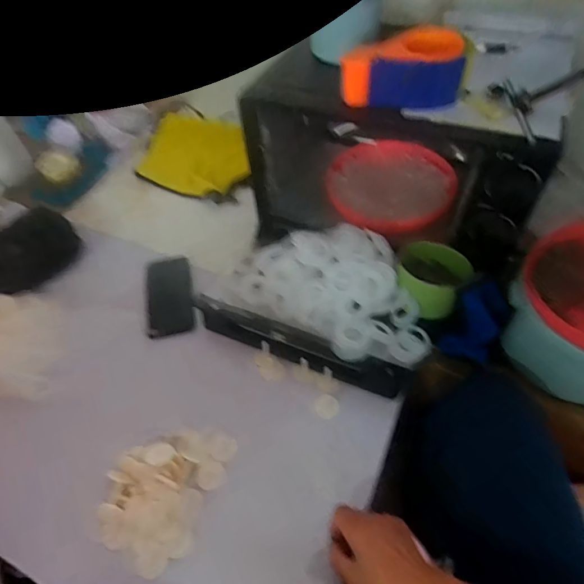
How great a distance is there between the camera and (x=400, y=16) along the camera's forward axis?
0.756 metres

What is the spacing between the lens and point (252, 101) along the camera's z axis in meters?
0.606

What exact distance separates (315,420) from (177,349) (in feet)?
0.796

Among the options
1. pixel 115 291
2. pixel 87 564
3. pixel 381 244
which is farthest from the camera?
pixel 115 291

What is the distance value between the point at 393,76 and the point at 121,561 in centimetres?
65.8

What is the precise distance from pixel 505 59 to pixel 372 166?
258mm

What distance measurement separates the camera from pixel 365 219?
0.700 metres

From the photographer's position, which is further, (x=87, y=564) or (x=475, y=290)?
(x=475, y=290)

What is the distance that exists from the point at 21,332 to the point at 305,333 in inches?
16.98

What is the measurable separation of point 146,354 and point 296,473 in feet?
0.949

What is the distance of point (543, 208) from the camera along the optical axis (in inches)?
27.75

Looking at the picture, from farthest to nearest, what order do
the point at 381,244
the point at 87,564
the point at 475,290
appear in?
the point at 381,244
the point at 475,290
the point at 87,564

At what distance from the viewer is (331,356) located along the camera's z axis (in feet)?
1.852

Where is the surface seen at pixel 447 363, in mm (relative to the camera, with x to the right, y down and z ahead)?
(233, 107, 604)

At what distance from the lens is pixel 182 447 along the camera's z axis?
53.1 cm

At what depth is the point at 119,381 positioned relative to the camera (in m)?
0.586

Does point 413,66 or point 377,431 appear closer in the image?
point 413,66

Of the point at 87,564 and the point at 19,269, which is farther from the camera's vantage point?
the point at 19,269

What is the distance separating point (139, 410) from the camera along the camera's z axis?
1.841 feet

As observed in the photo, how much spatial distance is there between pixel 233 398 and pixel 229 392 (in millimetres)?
11

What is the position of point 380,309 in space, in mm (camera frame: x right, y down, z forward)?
(130, 26, 590)

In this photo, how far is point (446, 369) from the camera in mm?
609

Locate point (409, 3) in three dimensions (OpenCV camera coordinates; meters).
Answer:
(0.217, -0.536, 0.747)
